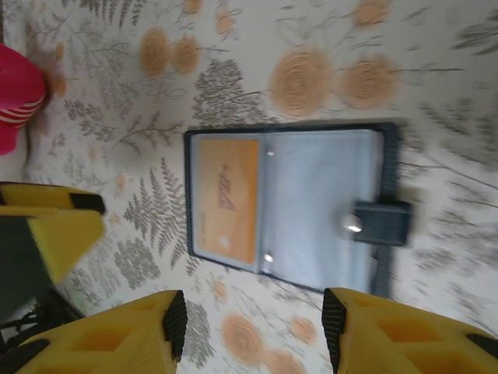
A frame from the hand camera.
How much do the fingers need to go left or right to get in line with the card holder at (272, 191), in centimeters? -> Right 1.4 cm.
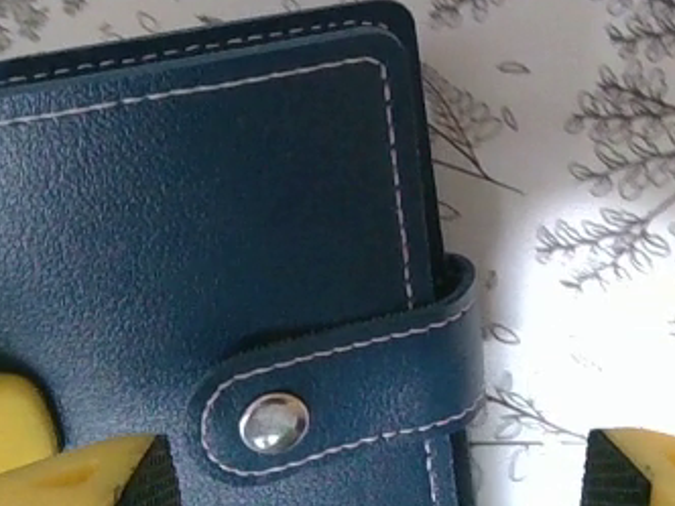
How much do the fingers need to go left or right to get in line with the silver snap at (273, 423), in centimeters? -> Left 1.4 cm.
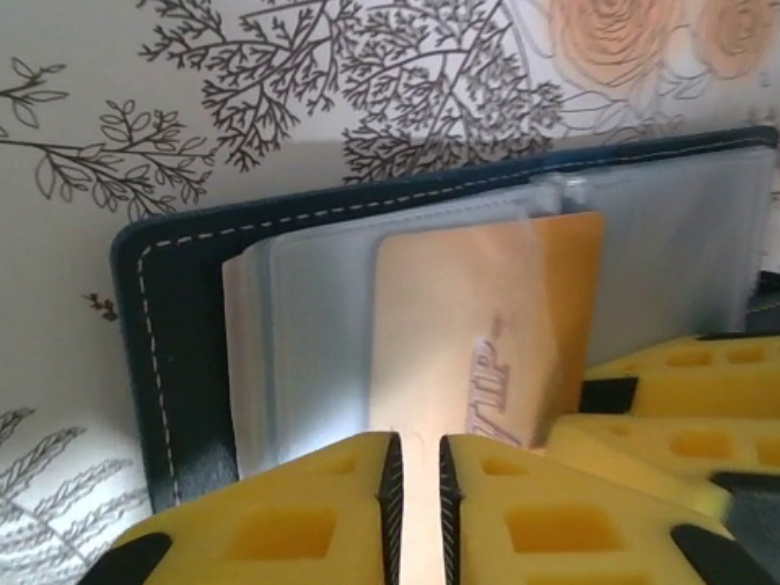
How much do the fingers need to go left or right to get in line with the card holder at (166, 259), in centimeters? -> Left 3.7 cm.
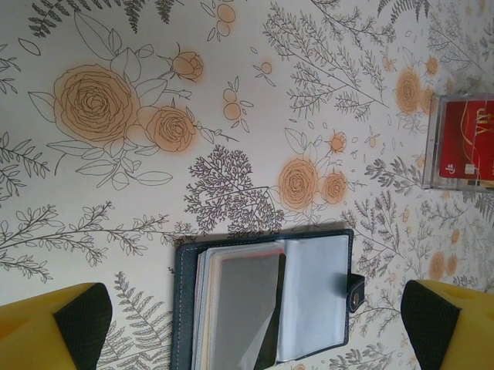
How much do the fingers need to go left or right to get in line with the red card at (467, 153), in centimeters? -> Right 23.5 cm.
